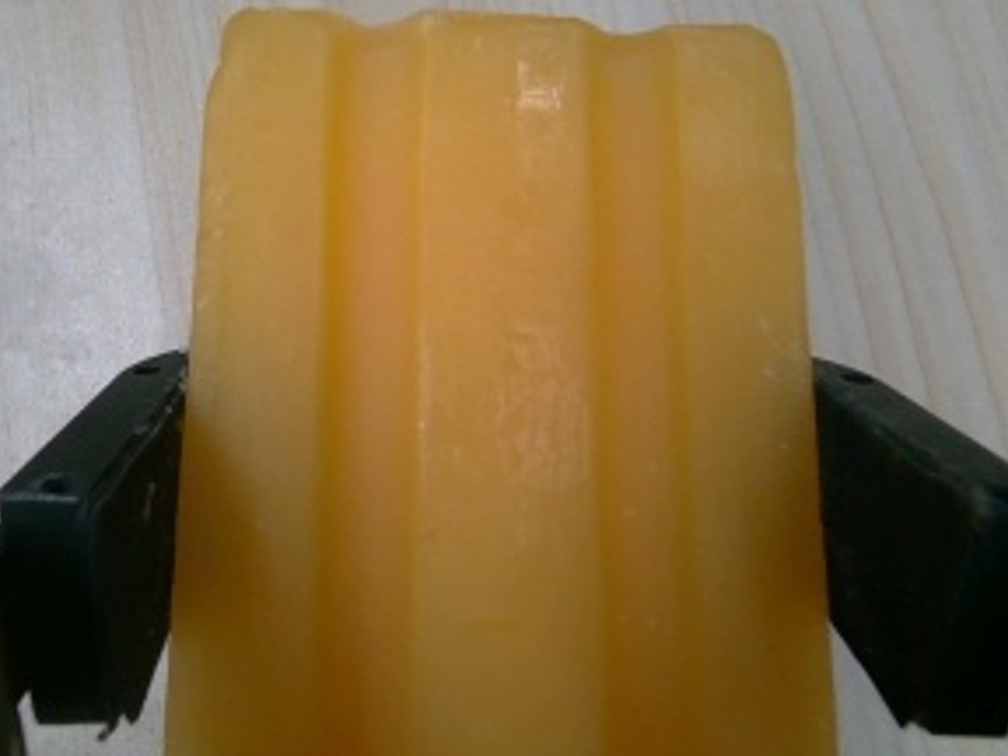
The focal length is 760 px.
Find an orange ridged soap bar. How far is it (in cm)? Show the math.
Location: (502, 565)
Edges: (190, 383), (806, 383)
Span in the image = 806 - 190 = 616 px
True span ≈ 6.8 cm
Distance = focal length * true span / span in the image = 760 * 6.8 / 616 = 8.4 cm
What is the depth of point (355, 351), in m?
0.084
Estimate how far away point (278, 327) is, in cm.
8.5
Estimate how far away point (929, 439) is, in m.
0.073
